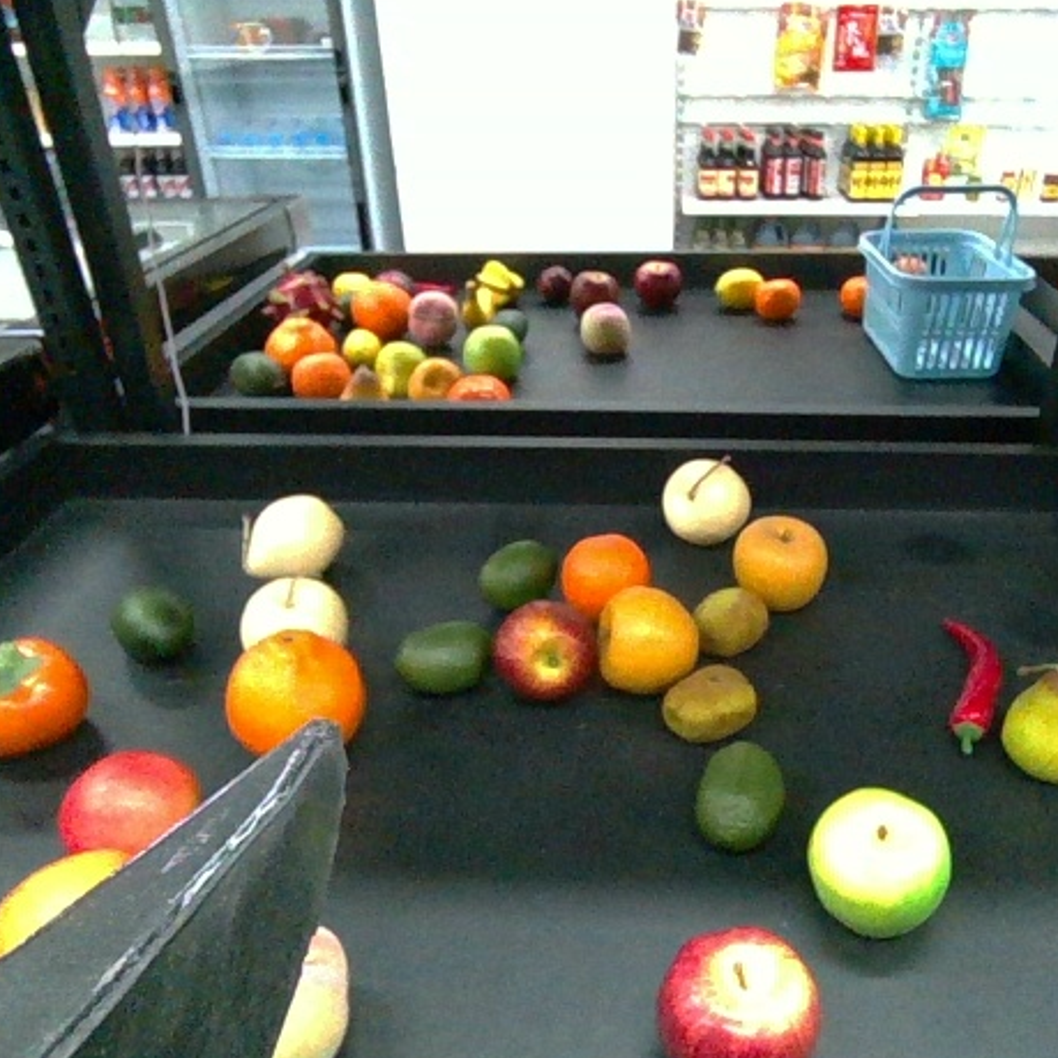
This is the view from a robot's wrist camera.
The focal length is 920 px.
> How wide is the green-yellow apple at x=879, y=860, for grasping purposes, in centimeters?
8.1 cm
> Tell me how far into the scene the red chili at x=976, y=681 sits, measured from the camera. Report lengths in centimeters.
71.7 cm
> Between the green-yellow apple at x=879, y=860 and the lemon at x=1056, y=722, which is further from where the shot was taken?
the lemon
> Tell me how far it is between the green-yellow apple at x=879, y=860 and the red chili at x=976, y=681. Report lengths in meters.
0.242 m
